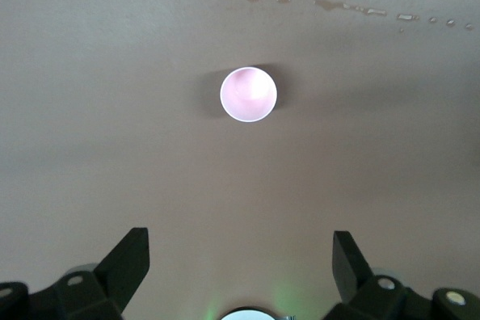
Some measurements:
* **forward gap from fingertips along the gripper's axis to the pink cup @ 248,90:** 34.9cm
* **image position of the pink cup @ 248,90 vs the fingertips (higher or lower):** higher
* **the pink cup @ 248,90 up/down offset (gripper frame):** up 9.5cm
